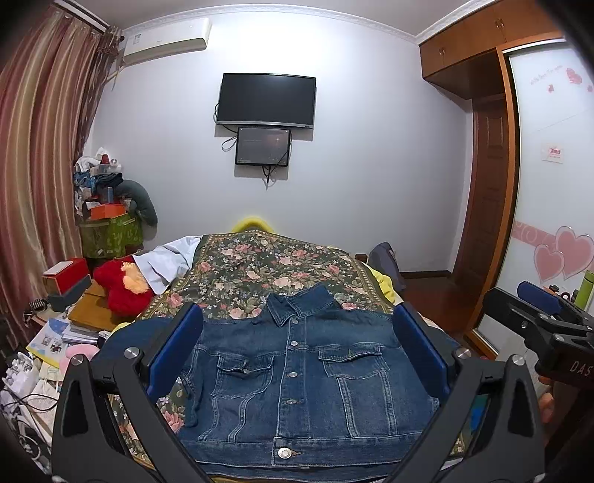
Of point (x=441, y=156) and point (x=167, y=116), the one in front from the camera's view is point (x=167, y=116).
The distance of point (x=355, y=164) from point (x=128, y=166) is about one hundred ninety-six centimetres.
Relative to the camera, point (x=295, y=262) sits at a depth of ninety-nine centimetres.
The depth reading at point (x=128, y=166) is one hundred fifty-one centimetres.
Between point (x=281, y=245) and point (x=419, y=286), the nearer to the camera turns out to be point (x=281, y=245).
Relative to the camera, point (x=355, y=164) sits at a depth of one hundred seventy-six centimetres.
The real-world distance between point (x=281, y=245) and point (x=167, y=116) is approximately one hundred forty-nine centimetres.
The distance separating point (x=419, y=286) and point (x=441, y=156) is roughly one hundred thirty-two centimetres.
